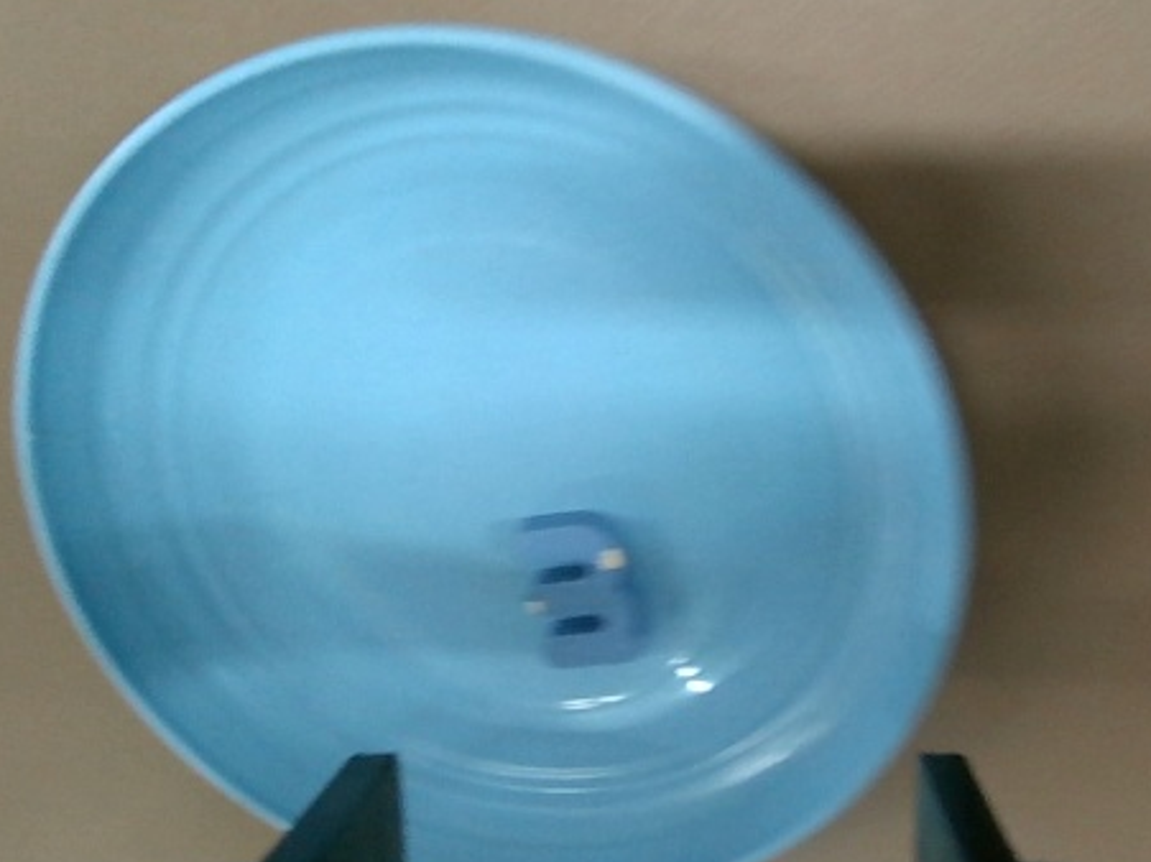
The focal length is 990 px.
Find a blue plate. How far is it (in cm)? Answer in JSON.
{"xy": [486, 427], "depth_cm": 21.7}
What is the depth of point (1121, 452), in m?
0.207
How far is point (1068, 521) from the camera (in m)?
0.213
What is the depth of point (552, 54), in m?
0.167
